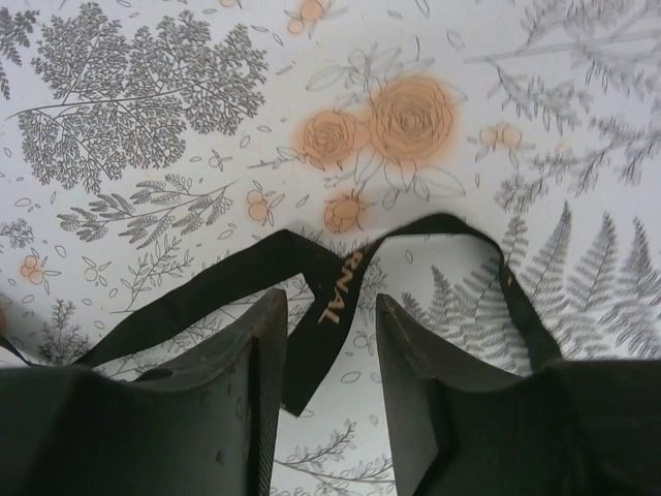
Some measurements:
Give the depth of the spot at pixel (x=238, y=207) relative to the camera. In centimetres, please.
21.6 centimeters.
closer one? the spot at pixel (x=420, y=121) / the spot at pixel (x=64, y=248)
The spot at pixel (x=420, y=121).
How much more distant than the spot at pixel (x=475, y=382) is the spot at pixel (x=185, y=249), in centimetres?
15.5 centimeters.
need distance the spot at pixel (x=420, y=121) to the spot at pixel (x=185, y=249)
In centimetres, please.
14.1 centimeters.
Q: distance between the spot at pixel (x=64, y=248) and the spot at pixel (x=475, y=382), in centimetres?
24.7 centimeters.
Camera-to-spot at pixel (x=544, y=339) range, in centimetres?
18.8 centimeters.
I'd like to know the distance between the spot at pixel (x=238, y=207) and the spot at pixel (x=544, y=339). In centimetres, please.
16.5 centimeters.
